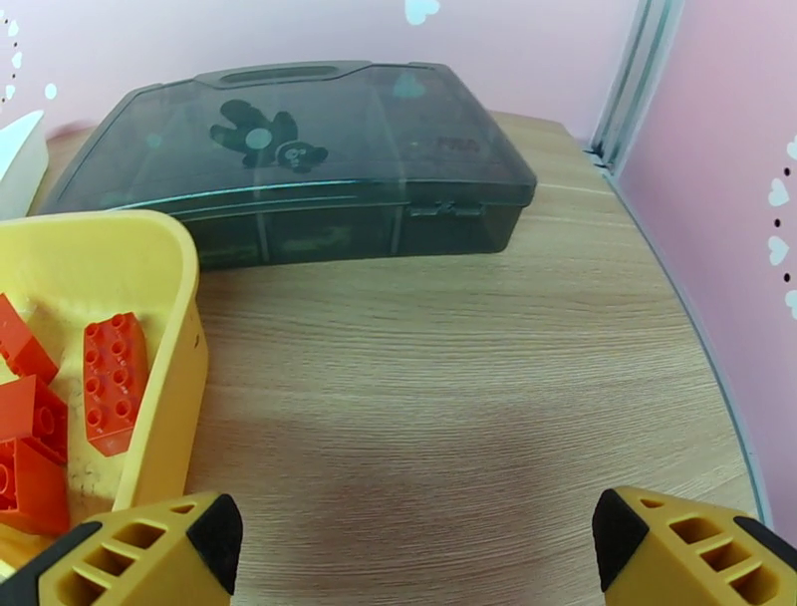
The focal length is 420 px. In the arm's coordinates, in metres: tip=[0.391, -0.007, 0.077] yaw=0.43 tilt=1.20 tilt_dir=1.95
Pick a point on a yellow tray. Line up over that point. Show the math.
Yellow tray: pixel (173, 329)
Where the gripper would land: (393, 558)
Offset right in the image: about -0.078 m
Offset up in the image: about 0.052 m
Image right, in the arm's axes = (cos(yaw), sin(yaw)) = (cos(0.43), sin(0.43)) = (0.909, 0.417)
Image up, in the arm's axes = (-sin(yaw), cos(yaw)) = (-0.417, 0.909)
Move = offset right * image right + offset up * image up = -0.078 * (0.909, 0.417) + 0.052 * (-0.417, 0.909) = (-0.093, 0.015) m
Target = tip + move = (0.391, -0.007) + (-0.093, 0.015) = (0.298, 0.008) m
Length of the move = sqrt((-0.093)^2 + 0.015^2) = 0.094 m
Already lined up (within 0.02 m)? 0.094 >= 0.02, so no
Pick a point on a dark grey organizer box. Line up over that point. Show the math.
Dark grey organizer box: pixel (299, 158)
Where the gripper would land: (393, 558)
Offset right in the image: about -0.059 m
Offset up in the image: about 0.169 m
Image right, in the arm's axes = (cos(yaw), sin(yaw)) = (cos(0.43), sin(0.43)) = (0.909, 0.417)
Image up, in the arm's axes = (-sin(yaw), cos(yaw)) = (-0.417, 0.909)
Move = offset right * image right + offset up * image up = -0.059 * (0.909, 0.417) + 0.169 * (-0.417, 0.909) = (-0.124, 0.129) m
Target = tip + move = (0.391, -0.007) + (-0.124, 0.129) = (0.267, 0.122) m
Length of the move = sqrt((-0.124)^2 + 0.129^2) = 0.179 m
Already lined up (within 0.02 m)? 0.179 >= 0.02, so no
